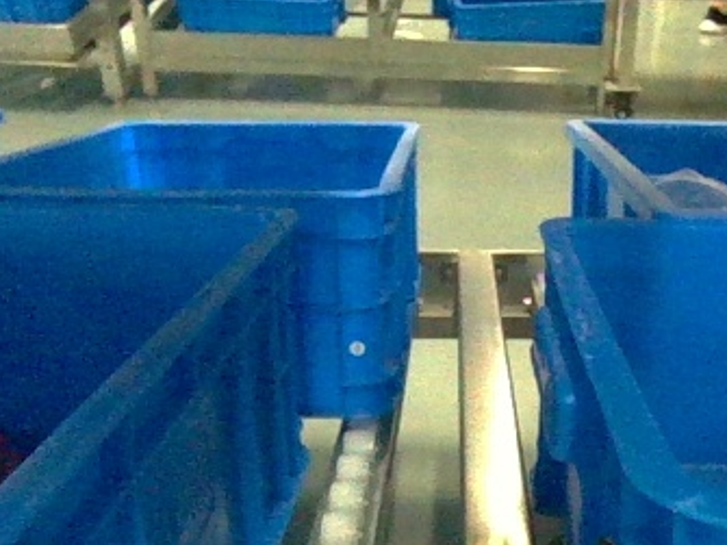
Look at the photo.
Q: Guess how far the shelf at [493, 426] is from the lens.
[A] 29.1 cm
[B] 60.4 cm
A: [B]
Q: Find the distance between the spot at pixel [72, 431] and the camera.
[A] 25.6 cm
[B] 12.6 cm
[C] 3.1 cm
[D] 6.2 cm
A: [A]
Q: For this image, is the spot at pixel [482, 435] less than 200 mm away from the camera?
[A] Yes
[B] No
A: [B]
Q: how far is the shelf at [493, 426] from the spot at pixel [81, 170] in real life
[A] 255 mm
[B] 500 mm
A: [B]
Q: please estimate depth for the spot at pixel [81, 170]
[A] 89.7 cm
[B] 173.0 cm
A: [A]
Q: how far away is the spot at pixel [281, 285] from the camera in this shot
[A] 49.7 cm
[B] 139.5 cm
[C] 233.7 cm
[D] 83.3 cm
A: [A]
